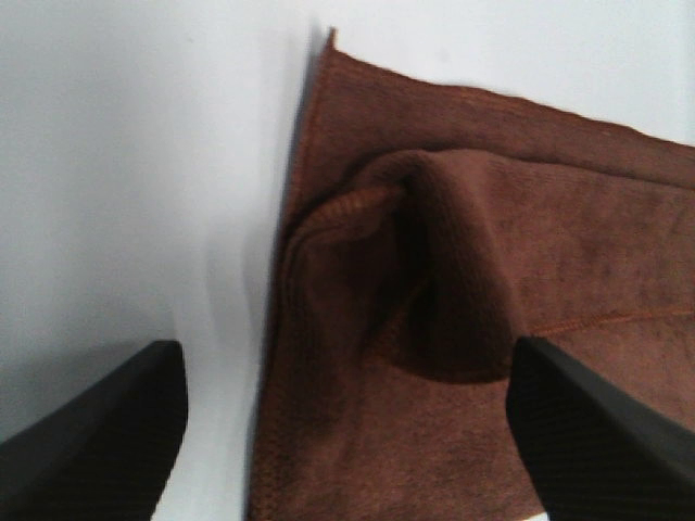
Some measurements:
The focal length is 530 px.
Between pixel (x=243, y=176) and pixel (x=144, y=383), the one closer to the camera is pixel (x=144, y=383).
Between pixel (x=223, y=244) and pixel (x=657, y=112), the one closer to the camera is pixel (x=223, y=244).
Between pixel (x=318, y=333) and pixel (x=495, y=23), the one closer to the camera is pixel (x=318, y=333).
